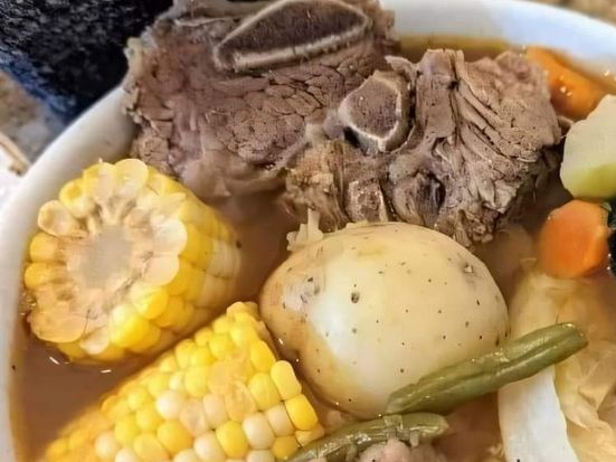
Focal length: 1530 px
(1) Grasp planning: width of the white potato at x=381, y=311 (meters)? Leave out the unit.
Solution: 0.049
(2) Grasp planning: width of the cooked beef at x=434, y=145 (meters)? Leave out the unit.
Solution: 0.055
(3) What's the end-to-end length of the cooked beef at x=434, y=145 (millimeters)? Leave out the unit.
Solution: 79
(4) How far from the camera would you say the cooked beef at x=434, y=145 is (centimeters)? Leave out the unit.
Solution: 43.5
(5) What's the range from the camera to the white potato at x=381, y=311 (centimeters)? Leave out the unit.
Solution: 39.8
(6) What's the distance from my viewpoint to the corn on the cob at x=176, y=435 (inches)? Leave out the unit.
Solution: 15.6
